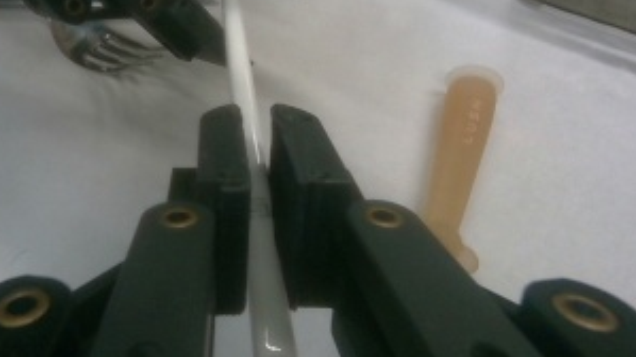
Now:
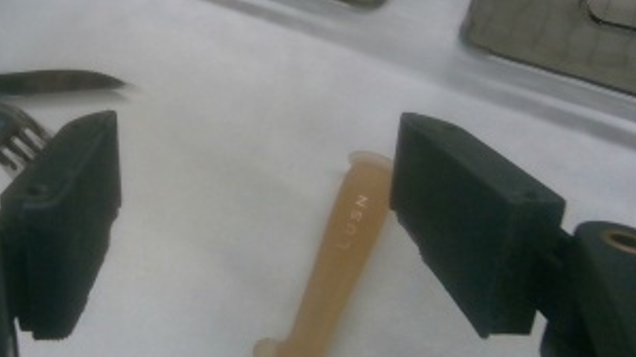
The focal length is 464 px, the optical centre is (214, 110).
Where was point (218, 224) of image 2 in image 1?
[328, 130]
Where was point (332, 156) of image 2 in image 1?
[423, 78]
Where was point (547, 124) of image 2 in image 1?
[597, 62]
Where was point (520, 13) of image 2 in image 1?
out of view
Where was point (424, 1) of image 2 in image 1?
out of view
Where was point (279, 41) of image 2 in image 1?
out of view
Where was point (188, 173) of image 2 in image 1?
[290, 86]
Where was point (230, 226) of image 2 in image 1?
[341, 132]
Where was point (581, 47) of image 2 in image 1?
out of view
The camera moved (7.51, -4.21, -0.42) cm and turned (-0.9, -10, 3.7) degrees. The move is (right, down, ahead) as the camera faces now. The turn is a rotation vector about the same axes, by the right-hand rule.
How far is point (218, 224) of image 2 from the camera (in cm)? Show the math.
Match in image 1: (328, 130)
Lens distortion: small
Without the rotation = (328, 130) rotated by (0.9, 10, -3.7) degrees = (419, 113)
Parallax in x = 419 - 218 = 201 px
Pixels from centre = 419 - 214 = 205 px
Depth = (focal length × move right - pixels from centre × move ahead) / parallax = (464 × 7.51 - 205 × (-0.42)) / 201 = (3484.64 - (-86.1)) / 201 = 3570.74 / 201 = 17.8 cm
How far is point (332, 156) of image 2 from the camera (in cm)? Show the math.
Match in image 1: (423, 78)
Lens distortion: small
Without the rotation = (423, 78) rotated by (0.9, 10, -3.7) degrees = (527, 49)
Parallax in x = 527 - 332 = 195 px
Pixels from centre = 527 - 214 = 313 px
Depth = (focal length × move right - pixels from centre × move ahead) / parallax = (464 × 7.51 - 313 × (-0.42)) / 195 = (3484.64 - (-131.46)) / 195 = 3616.1 / 195 = 18.5 cm
